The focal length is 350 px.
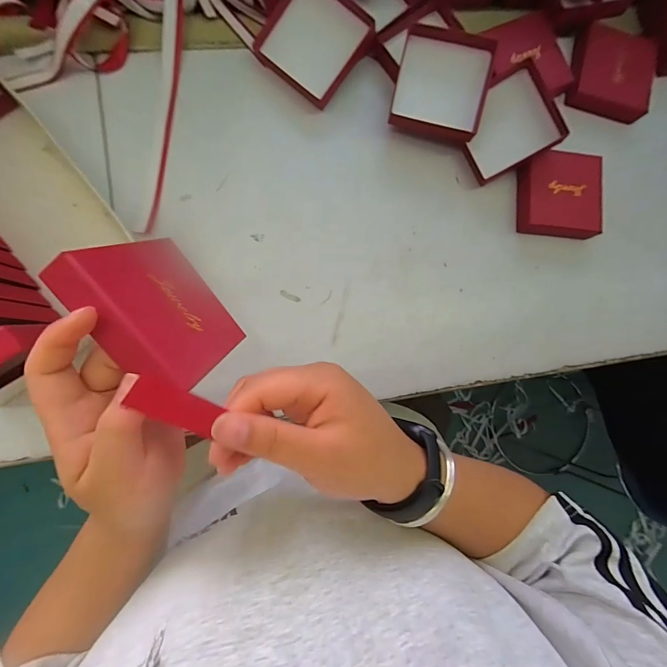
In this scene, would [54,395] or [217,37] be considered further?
[217,37]

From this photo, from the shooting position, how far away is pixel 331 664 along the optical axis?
18.1 centimetres

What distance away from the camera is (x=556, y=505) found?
0.888 feet

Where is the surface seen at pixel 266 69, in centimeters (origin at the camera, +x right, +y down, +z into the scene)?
(-7.0, -27.7, 36.3)

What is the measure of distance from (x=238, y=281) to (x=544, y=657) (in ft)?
1.142

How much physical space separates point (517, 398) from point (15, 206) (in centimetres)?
130.4

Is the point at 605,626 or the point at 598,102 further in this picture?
the point at 598,102

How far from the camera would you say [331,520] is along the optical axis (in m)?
0.234

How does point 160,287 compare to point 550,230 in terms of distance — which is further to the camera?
point 550,230

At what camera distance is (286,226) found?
36.6cm

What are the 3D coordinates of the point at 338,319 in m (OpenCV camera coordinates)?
(0.005, -0.015, 0.365)

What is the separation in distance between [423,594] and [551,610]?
0.076 meters

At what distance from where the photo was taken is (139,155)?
0.352m

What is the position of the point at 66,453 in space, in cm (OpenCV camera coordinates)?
(-13.2, 5.9, 17.1)

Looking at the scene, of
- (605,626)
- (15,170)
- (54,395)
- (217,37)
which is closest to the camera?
(54,395)

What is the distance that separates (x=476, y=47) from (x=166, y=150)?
0.332 meters

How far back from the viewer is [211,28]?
1.203 ft

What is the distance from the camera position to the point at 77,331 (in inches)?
6.41

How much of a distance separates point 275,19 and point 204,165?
0.167m

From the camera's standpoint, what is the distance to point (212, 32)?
0.366 metres

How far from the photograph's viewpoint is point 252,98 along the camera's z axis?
0.362 meters

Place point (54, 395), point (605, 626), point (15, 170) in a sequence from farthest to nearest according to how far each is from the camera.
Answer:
point (15, 170) > point (605, 626) > point (54, 395)

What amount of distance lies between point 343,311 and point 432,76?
26.1 centimetres
